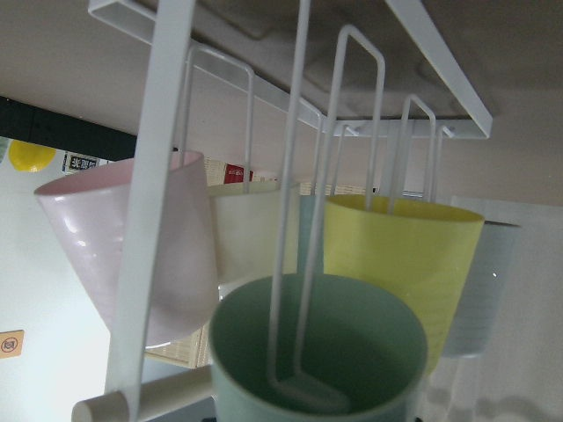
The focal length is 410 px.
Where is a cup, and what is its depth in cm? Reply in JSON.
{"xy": [364, 338], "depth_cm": 17.5}
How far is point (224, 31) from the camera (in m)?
0.218
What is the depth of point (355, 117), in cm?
34.3
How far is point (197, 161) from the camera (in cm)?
18.8
